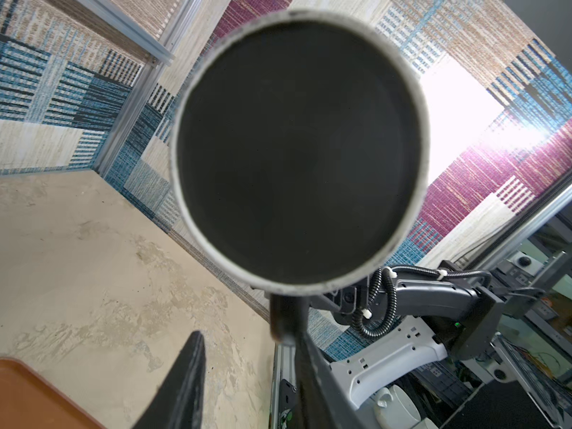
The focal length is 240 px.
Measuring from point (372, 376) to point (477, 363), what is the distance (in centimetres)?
52.8

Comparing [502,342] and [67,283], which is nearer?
[67,283]

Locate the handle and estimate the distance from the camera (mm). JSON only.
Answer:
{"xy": [287, 316], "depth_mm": 100}

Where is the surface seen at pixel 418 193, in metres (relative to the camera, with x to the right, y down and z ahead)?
(0.036, -0.006, 0.071)

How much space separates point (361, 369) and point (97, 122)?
813mm

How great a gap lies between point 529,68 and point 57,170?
1185 millimetres

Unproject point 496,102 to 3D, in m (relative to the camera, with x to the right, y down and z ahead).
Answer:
(0.503, -0.255, 0.639)

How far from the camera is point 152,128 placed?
67.2cm

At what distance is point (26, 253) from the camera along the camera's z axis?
1.184ft

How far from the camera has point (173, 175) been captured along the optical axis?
7.6 centimetres

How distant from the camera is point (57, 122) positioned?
1.603 feet

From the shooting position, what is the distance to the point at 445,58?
61.3 centimetres

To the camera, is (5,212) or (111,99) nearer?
(5,212)

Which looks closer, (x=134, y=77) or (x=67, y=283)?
(x=67, y=283)

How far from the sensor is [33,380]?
0.872 feet

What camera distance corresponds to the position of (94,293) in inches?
15.76

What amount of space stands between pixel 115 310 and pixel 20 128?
40.2cm

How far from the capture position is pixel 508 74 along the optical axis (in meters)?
0.623
